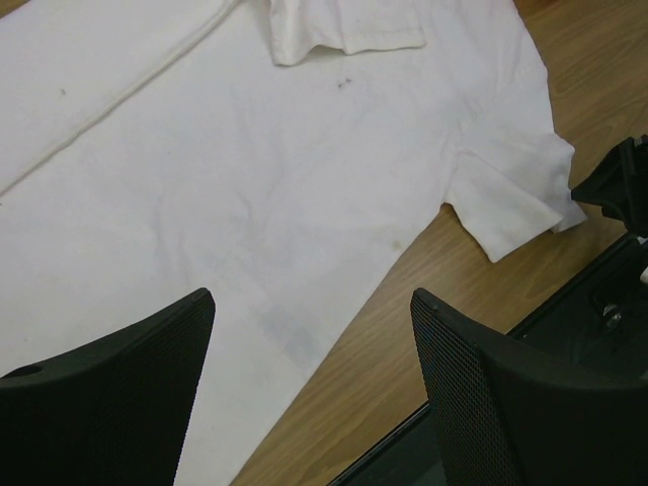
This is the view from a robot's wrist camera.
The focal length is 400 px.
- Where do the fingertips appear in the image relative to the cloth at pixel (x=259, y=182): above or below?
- below
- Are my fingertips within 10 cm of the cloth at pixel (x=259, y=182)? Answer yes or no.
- no
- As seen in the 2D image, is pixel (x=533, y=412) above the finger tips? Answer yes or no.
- no
